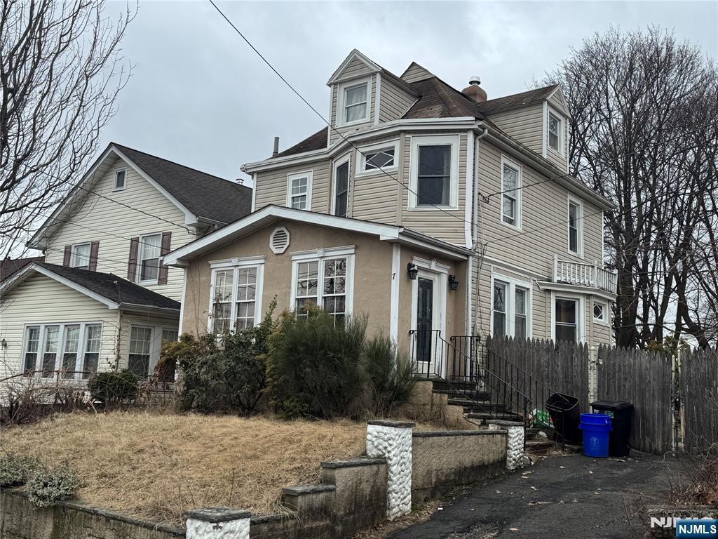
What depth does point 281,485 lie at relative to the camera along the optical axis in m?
7.31

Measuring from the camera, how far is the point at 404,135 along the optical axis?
15.5 meters

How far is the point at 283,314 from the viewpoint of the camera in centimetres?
1296

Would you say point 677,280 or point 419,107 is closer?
point 419,107

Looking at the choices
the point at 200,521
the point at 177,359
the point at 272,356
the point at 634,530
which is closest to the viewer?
the point at 200,521

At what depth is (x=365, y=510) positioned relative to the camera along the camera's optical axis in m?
7.67

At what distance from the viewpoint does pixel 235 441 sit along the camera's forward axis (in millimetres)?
8891

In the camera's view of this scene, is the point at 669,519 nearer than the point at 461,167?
Yes

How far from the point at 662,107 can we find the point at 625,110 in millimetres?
1432

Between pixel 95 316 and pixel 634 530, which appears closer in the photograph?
pixel 634 530

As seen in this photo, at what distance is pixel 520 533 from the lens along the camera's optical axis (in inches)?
288

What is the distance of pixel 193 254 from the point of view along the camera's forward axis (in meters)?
16.1

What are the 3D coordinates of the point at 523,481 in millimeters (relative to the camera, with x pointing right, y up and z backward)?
(2315, -2987, -9680)

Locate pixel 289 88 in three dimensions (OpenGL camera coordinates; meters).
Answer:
(-1.26, 3.29, -12.51)

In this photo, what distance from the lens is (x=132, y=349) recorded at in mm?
19156

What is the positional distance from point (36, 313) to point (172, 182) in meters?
5.81

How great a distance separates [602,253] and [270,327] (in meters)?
11.9

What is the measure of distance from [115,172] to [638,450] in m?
18.9

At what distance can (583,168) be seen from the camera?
90.6 ft

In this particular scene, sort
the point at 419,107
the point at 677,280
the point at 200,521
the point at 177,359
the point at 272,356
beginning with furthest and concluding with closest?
the point at 677,280
the point at 419,107
the point at 177,359
the point at 272,356
the point at 200,521

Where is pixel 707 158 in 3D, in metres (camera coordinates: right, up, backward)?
(11.90, 3.79, -23.45)

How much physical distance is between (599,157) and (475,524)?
22160 mm

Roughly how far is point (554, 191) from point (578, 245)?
1.98 metres
